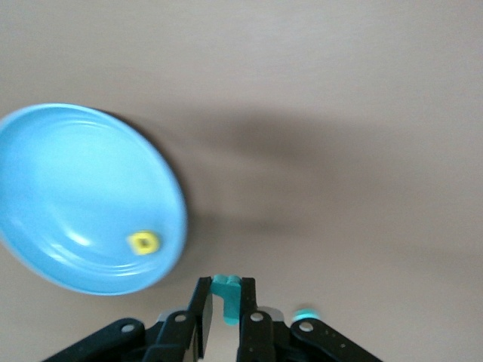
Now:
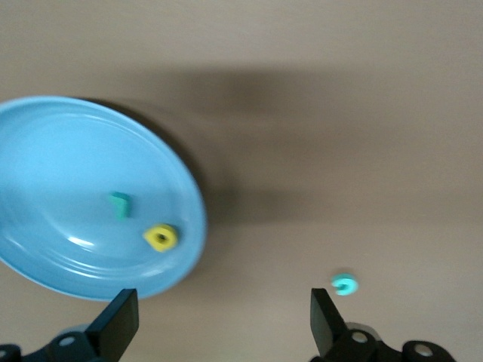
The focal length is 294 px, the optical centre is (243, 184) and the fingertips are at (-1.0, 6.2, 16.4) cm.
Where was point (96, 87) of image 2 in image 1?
[114, 103]
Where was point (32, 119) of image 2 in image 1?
[56, 120]
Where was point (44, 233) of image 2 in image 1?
[45, 220]
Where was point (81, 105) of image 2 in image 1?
[99, 117]
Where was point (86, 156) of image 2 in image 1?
[95, 159]
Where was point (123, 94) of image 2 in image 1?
[135, 113]
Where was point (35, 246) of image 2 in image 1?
[34, 230]
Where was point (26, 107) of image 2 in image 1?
[53, 110]
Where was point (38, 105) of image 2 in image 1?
[63, 110]
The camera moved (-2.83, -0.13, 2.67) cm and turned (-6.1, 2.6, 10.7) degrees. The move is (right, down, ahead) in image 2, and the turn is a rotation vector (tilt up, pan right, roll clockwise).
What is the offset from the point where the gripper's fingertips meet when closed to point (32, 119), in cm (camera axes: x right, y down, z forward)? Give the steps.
Same point in image 1: (56, 120)
Lens distortion: small, but there's too little parallax to triangulate reliably
Estimated depth ≈ 22.0 cm
Right of the camera ≈ -16.0 cm
Down from the camera ≈ -4.9 cm
From the fingertips = (right, down, depth) - fingertips = (-16.0, -4.9, 22.0) - (-1.0, 6.2, 16.4) = (-15.0, -11.1, 5.6) cm
If I closed now, would that point be between the fingertips? no
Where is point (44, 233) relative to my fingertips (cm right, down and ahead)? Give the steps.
Same point in image 1: (45, 220)
Lens distortion: small
Corrected for the turn = (45, 220) rotated by (6.1, -2.6, -10.7) degrees = (36, 227)
Disparity in x = 36 - 44 = -8 px, too small to triangulate
Estimated depth ≈ 27.3 cm
Right of the camera ≈ -18.8 cm
Down from the camera ≈ 4.6 cm
From the fingertips = (right, down, depth) - fingertips = (-18.8, 4.6, 27.3) - (-1.0, 6.2, 16.4) = (-17.8, -1.6, 10.9) cm
If I closed now, would that point be between the fingertips? no
